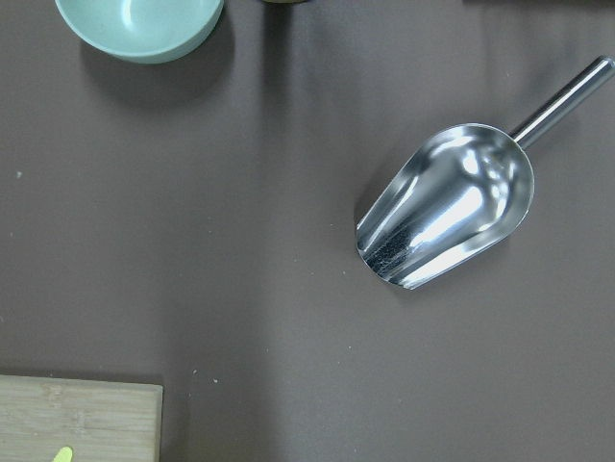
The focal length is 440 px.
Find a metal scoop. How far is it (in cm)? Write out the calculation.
Position in the image: (459, 196)
Endpoints: (467, 124), (521, 219)
Size in pixels = √((521 − 467)² + (219 − 124)²) = 109 px
Real size ≈ 8.5 cm
Distance from the camera = focal length × real size ÷ size in pixels = 440 × 8.5 ÷ 109 = 34.3 cm
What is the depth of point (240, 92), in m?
0.39
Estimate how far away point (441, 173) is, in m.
0.36
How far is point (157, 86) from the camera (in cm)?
39.0
